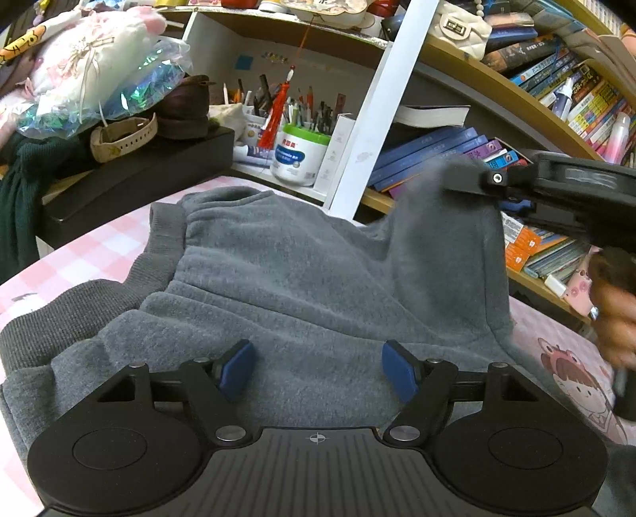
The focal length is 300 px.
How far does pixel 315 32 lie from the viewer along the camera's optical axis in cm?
41.8

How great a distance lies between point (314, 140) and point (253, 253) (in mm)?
373

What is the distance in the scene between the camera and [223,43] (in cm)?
52.3

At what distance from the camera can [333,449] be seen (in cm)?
5.5

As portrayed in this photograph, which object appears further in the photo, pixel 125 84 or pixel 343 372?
pixel 125 84

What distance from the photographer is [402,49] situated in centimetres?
32.6

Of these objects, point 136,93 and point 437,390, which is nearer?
point 437,390

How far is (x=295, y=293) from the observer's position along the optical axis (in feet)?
0.555

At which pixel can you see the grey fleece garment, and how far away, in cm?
(302, 286), 17.3 cm

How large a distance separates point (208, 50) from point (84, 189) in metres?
0.494

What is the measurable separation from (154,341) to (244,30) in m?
0.729

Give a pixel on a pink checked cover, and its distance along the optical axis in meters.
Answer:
(99,247), 0.195 meters

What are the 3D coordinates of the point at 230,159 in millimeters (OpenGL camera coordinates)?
(-152, 198, -470)

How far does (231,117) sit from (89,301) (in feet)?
1.624

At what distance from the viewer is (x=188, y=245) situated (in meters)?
0.180

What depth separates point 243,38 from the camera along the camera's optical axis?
57.7 cm

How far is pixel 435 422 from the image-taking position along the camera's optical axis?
0.063 m

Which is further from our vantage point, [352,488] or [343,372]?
[343,372]

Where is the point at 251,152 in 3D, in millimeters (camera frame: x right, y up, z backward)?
(-133, 239, -537)
